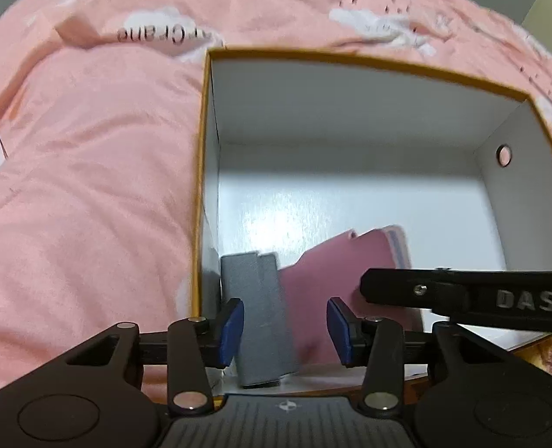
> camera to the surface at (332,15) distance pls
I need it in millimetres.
about 378 mm
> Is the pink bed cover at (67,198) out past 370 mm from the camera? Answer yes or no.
no
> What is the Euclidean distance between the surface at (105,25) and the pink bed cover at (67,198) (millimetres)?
about 245 mm
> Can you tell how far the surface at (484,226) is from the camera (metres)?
about 0.270 m
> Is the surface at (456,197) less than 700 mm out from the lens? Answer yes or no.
yes
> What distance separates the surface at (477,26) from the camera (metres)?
about 0.553 m
